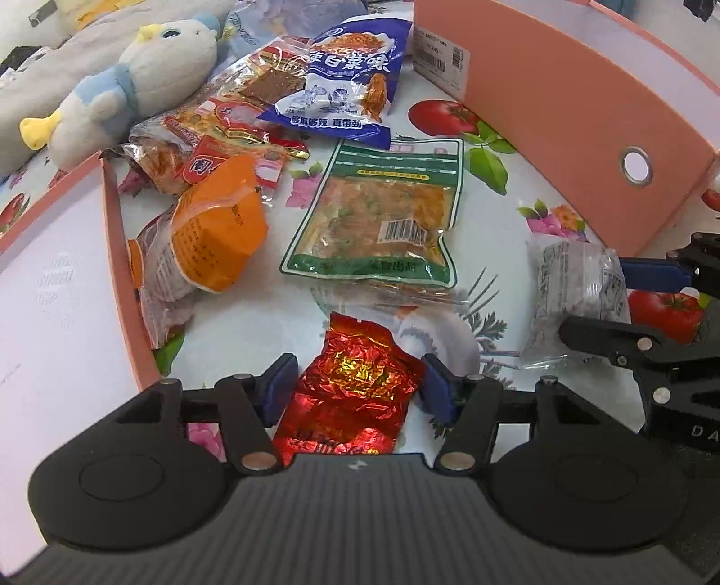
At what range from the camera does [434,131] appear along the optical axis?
266 mm

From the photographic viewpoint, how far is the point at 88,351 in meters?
0.174

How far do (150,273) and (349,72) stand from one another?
0.239 metres

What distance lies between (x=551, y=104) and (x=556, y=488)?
245 mm

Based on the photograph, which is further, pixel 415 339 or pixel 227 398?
pixel 415 339

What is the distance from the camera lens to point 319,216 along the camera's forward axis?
0.213m

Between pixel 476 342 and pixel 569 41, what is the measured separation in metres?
0.204

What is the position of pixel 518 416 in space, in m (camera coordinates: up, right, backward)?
(-0.041, 0.049, -0.090)

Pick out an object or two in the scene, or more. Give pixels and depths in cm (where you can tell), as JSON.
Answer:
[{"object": "red foil snack packet", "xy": [356, 387], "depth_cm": 14.4}, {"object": "orange packet", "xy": [212, 234], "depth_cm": 16.5}, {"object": "blue packet", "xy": [356, 77], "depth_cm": 26.5}, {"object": "green-edged clear packet", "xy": [378, 216]}]

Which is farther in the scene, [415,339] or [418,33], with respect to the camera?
[418,33]

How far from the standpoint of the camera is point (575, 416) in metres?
0.074

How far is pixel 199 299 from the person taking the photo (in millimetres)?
191

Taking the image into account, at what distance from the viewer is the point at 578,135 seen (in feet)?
0.596

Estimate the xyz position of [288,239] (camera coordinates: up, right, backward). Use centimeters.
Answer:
(2.8, -4.6, -21.2)

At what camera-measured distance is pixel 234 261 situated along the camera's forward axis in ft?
0.564

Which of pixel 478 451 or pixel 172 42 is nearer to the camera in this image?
pixel 478 451

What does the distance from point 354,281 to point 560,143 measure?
185 millimetres

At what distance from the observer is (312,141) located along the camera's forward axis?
0.264 m
